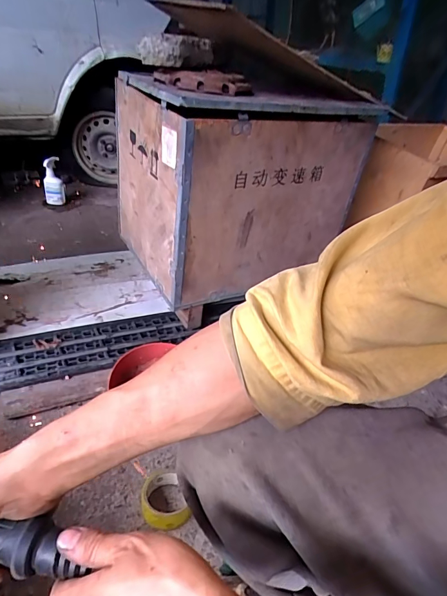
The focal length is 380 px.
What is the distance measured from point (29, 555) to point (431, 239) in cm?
35.5

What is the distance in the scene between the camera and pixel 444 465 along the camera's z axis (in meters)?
0.346

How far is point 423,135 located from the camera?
1.707 m

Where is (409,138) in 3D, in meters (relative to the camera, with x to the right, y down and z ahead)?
(0.806, -0.692, 1.652)

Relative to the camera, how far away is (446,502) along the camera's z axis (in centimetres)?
33.4

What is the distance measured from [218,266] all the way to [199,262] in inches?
2.49

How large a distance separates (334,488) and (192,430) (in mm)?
127

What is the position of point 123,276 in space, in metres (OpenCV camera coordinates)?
(-0.344, -0.075, 1.321)

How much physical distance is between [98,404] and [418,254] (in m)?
0.257

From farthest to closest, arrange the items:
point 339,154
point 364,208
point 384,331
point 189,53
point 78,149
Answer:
point 78,149
point 364,208
point 339,154
point 189,53
point 384,331

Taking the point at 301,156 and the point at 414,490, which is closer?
the point at 414,490

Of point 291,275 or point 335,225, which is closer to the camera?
point 291,275

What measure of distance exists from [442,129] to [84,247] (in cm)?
172.2

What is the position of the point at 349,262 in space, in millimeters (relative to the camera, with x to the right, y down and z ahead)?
(96, -27, 293)

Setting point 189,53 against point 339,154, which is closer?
point 189,53

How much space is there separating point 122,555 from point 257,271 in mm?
905

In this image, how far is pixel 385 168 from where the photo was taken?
1320 millimetres

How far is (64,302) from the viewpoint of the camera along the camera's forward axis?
1175 millimetres

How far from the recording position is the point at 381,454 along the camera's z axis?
1.091 ft

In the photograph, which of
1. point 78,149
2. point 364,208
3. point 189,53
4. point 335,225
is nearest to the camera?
point 189,53

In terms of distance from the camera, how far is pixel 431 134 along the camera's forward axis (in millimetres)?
1737

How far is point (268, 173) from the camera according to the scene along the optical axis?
0.916 metres

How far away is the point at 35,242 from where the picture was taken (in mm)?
1577
